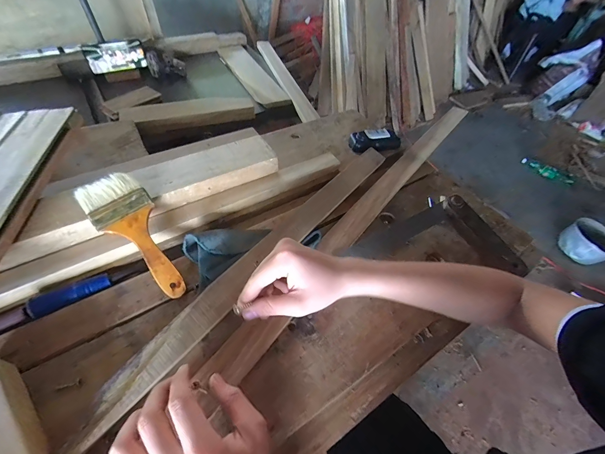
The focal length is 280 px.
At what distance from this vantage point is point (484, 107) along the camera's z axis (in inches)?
86.09

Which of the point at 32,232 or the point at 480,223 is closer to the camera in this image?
the point at 32,232

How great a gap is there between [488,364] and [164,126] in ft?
4.656

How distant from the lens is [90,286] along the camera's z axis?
363 millimetres

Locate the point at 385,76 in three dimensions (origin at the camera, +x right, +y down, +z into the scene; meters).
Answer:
(0.598, -1.082, 2.003)

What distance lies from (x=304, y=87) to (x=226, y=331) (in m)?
2.221

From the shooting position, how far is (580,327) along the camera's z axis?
0.830 ft

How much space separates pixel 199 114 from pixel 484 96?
232.8cm

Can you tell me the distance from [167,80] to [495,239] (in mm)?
995

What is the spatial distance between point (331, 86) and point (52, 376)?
2.132 metres

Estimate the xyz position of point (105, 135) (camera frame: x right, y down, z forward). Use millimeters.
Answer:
(-429, -200, 607)

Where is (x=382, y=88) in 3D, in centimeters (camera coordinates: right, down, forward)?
(58.4, -101.3, 203.3)

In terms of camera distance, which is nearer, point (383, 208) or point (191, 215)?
point (191, 215)

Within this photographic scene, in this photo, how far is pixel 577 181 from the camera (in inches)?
67.16

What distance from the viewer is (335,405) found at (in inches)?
12.32

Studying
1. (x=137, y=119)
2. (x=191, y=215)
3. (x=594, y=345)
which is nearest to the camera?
(x=594, y=345)

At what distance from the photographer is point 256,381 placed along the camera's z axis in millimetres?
309

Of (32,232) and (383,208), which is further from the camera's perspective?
(383,208)

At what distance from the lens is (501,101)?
2.087m

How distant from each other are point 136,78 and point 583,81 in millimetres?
2803

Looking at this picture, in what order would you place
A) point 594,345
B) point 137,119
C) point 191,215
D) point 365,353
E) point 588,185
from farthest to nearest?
point 588,185 → point 137,119 → point 191,215 → point 365,353 → point 594,345

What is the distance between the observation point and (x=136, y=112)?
2.228 feet

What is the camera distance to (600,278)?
1.390 m
